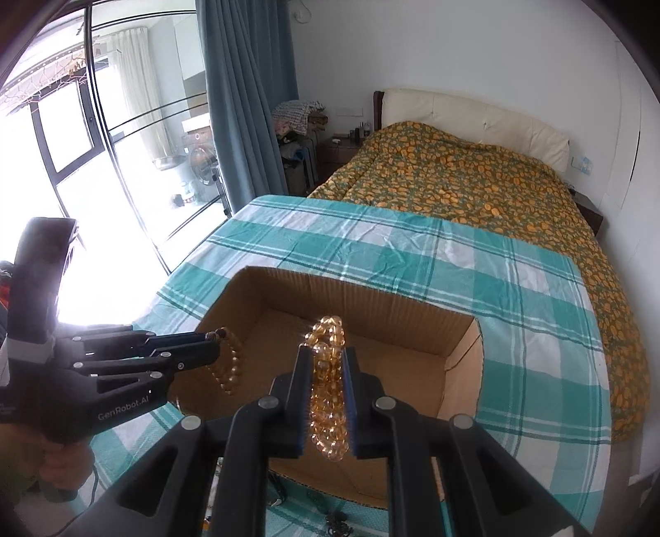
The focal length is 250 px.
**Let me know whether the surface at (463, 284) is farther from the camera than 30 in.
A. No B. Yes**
A.

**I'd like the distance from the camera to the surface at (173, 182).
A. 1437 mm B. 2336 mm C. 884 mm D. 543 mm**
B.

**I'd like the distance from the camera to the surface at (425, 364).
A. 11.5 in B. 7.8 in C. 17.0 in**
A.

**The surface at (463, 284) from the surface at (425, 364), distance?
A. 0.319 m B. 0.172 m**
B.

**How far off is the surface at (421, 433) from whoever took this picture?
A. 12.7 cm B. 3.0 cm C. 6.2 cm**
C.

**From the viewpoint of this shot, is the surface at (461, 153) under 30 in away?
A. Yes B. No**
B.

